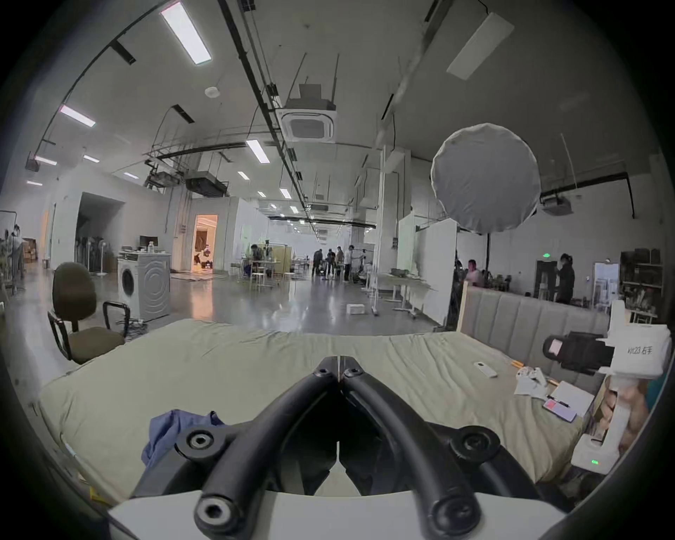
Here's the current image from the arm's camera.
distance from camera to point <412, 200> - 255.7 inches.
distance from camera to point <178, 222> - 225.6 inches.
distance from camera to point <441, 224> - 126.2 inches.
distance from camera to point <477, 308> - 45.0 inches.
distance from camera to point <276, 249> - 284.6 inches.
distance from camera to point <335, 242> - 324.4 inches.
